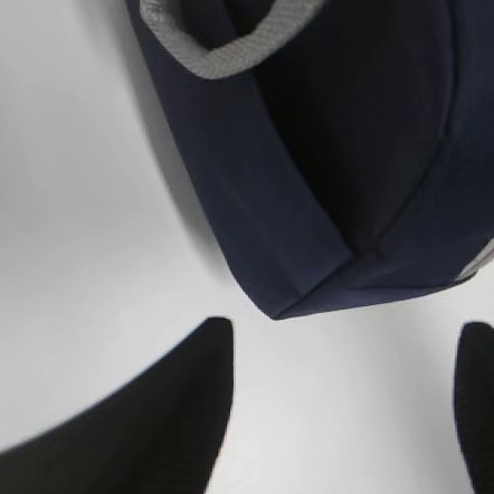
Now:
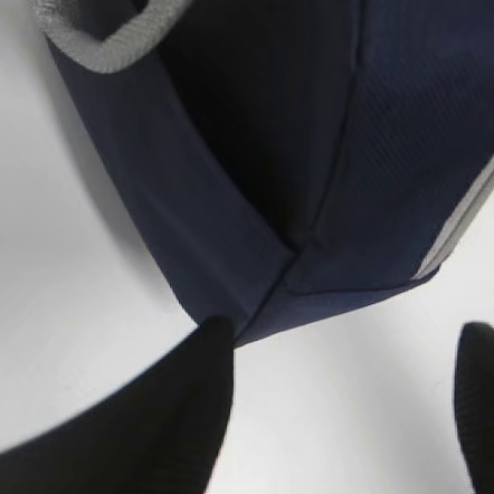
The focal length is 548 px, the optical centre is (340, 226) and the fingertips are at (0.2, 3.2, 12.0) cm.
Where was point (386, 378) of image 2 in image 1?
[415, 365]
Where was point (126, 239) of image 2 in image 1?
[193, 221]
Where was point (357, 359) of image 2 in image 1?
[390, 344]
